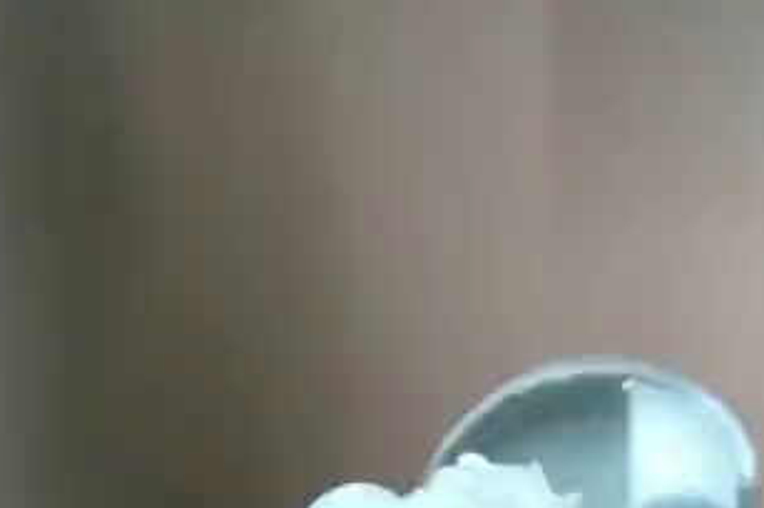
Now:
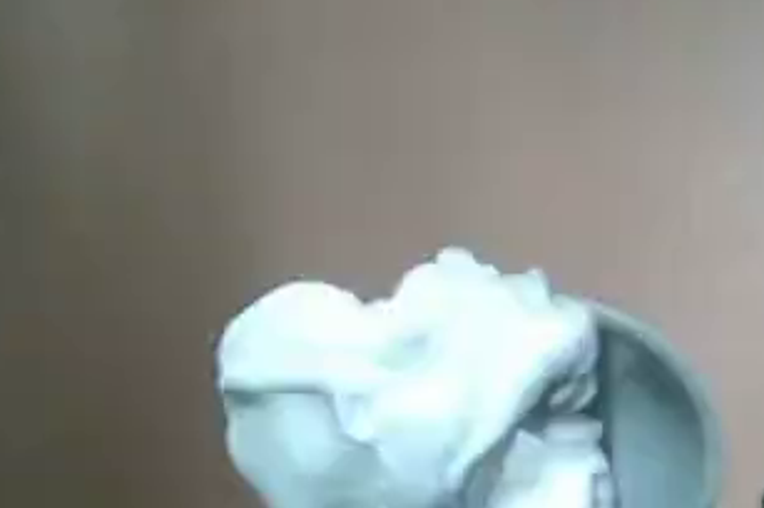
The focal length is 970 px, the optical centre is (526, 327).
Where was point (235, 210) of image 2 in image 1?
[368, 171]
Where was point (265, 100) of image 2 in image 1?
[398, 69]
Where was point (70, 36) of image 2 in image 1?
[227, 10]
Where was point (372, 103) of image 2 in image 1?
[495, 71]
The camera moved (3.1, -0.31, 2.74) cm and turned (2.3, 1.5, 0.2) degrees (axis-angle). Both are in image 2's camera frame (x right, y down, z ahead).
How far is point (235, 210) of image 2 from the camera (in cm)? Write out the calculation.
Same point in image 1: (368, 171)
Lens distortion: small
Corrected for the turn = (368, 171) rotated by (-2.3, -1.5, -0.2) degrees = (342, 211)
Shift in x = 342 - 235 = 107 px
Pixels from centre = 342 - 526 = -184 px
Depth = (focal length * move right - pixels from centre * move ahead) / shift = (970 * 3.1 - (-184) * 2.74) / 107 = (3007 - (-504.16)) / 107 = 3511.16 / 107 = 32.8 cm
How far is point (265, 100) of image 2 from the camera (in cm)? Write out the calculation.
Same point in image 1: (398, 69)
Lens distortion: small
Corrected for the turn = (398, 69) rotated by (-2.3, -1.5, -0.2) degrees = (373, 110)
Shift in x = 373 - 265 = 108 px
Pixels from centre = 373 - 526 = -153 px
Depth = (focal length * move right - pixels from centre * move ahead) / shift = (970 * 3.1 - (-153) * 2.74) / 108 = (3007 - (-419.22)) / 108 = 3426.22 / 108 = 31.7 cm
